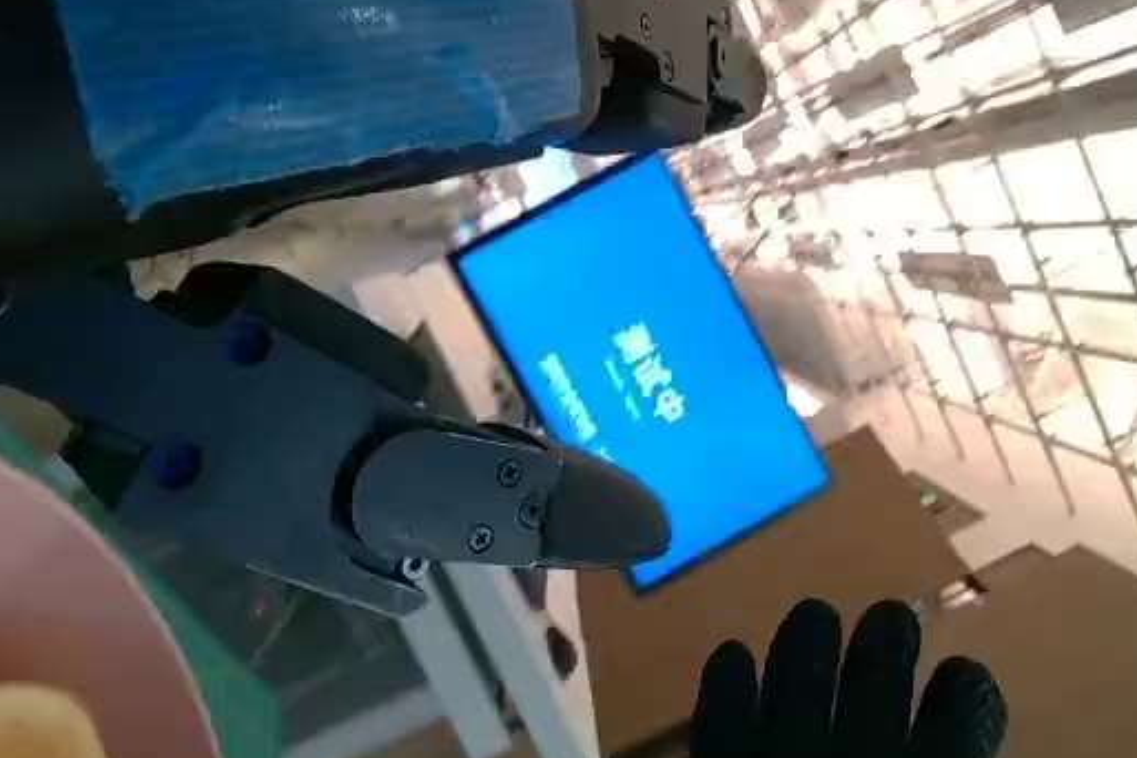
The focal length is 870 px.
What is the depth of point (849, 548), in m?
3.387
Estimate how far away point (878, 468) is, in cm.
362.4
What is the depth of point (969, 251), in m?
4.802
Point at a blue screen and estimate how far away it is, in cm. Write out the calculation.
Position in the image: (646, 369)
Edges: (552, 200), (734, 542)
Size in the image = sqrt((734 - 552)^2 + (542 - 200)^2) = 387 px
True size: about 53.8 cm
Distance = focal length * true size / size in the image = 870 * 53.8 / 387 = 120.9 cm
